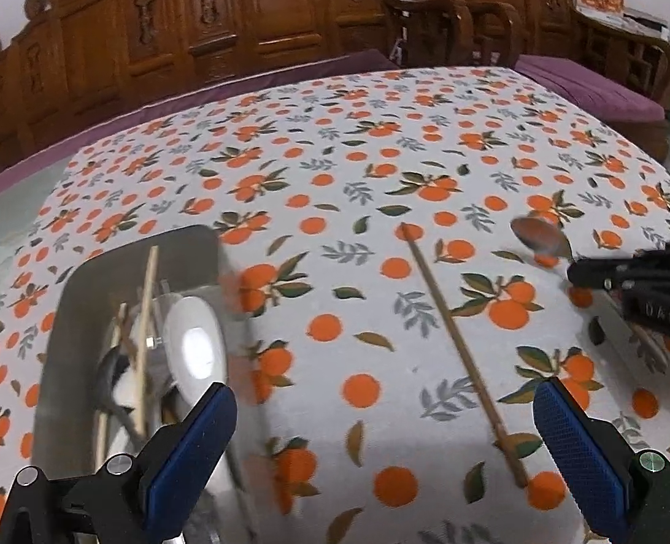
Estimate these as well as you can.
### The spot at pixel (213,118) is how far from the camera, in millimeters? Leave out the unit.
526

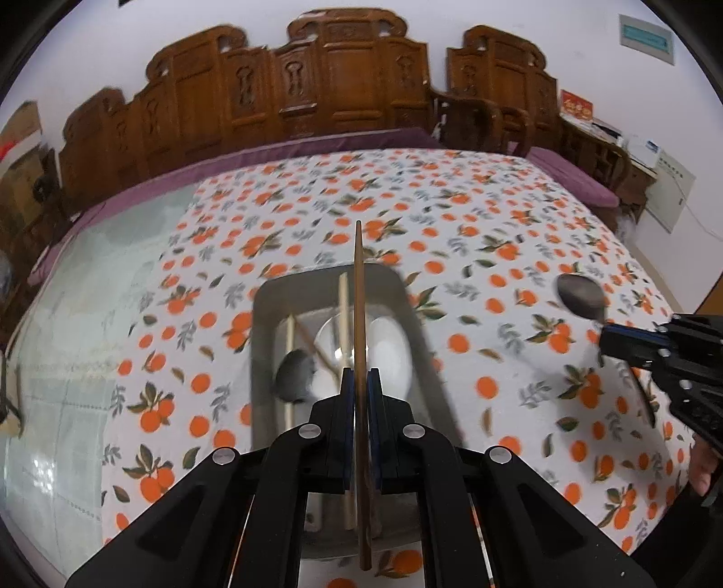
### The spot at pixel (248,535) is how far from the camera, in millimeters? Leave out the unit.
40

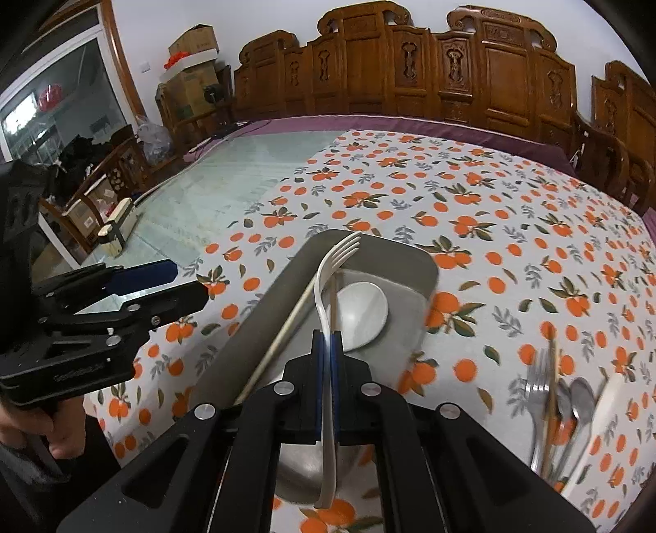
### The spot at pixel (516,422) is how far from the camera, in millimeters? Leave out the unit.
134

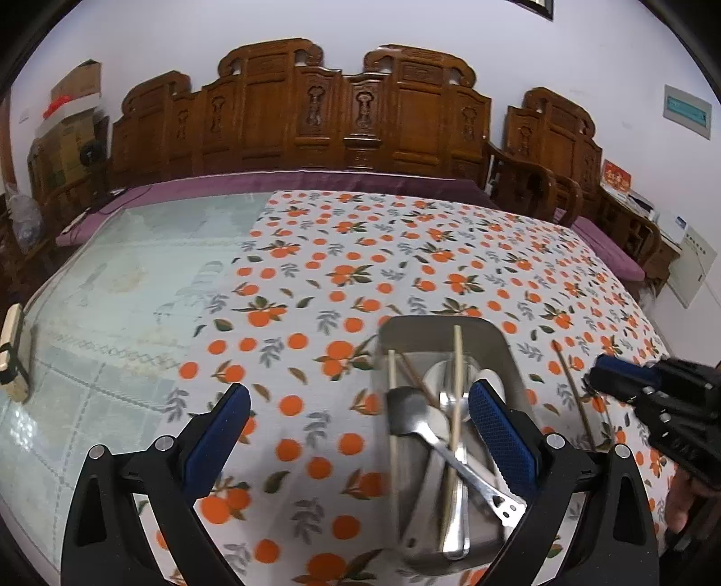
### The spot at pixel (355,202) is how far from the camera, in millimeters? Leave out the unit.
559

